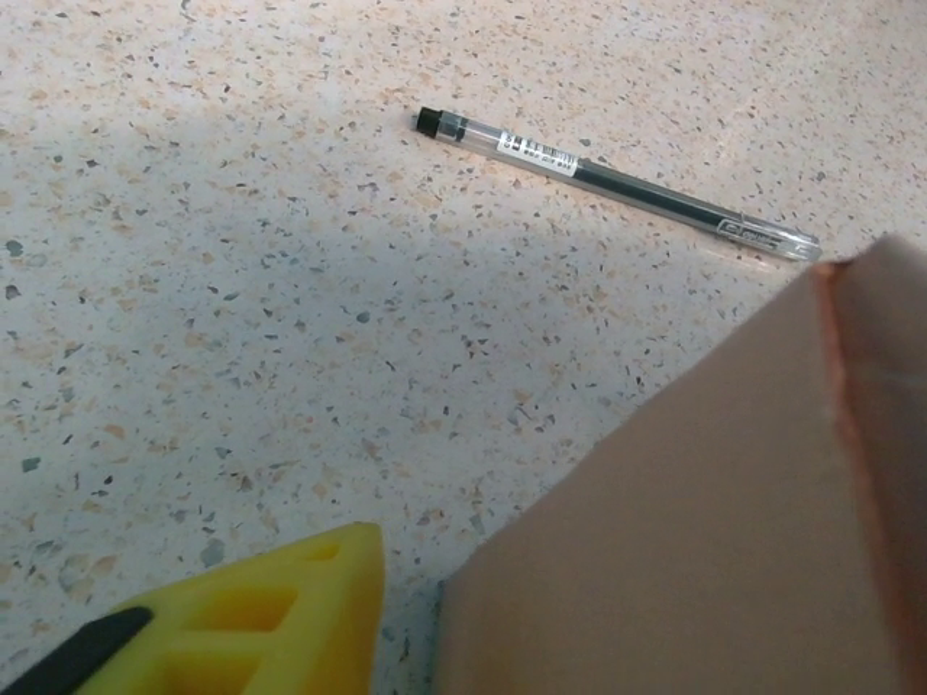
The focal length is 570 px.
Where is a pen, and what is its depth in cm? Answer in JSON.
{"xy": [445, 126], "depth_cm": 17.6}
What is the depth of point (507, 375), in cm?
14.6
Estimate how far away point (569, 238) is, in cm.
17.5
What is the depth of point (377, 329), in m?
0.14
